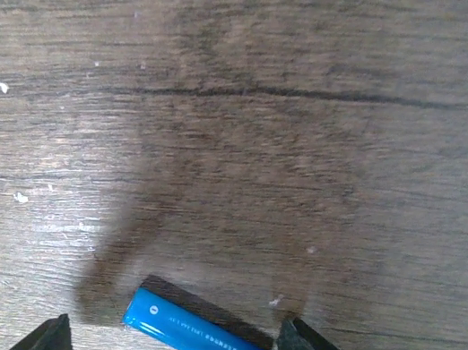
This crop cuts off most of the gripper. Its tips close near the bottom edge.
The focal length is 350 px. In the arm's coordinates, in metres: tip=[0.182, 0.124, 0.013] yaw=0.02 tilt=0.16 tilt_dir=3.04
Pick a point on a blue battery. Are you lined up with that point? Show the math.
Blue battery: at (153, 315)
Going straight down, the gripper lands at: (188, 340)
Gap right in the image ≈ -0.010 m
Gap up in the image ≈ 0.009 m
Image right, in the arm's axes = (cos(yaw), sin(yaw)) = (cos(0.02), sin(0.02)) = (1.000, 0.020)
Image up, in the arm's axes = (-sin(yaw), cos(yaw)) = (-0.020, 1.000)
Move = gap right × image right + gap up × image up = -0.010 × (1.000, 0.020) + 0.009 × (-0.020, 1.000) = (-0.010, 0.009) m
Goal = tip + move = (0.182, 0.124) + (-0.010, 0.009) = (0.172, 0.133) m
Length of the move = √((-0.010)² + 0.009²) = 0.013 m
Lined up (within 0.02 m)? 0.013 < 0.02, so yes
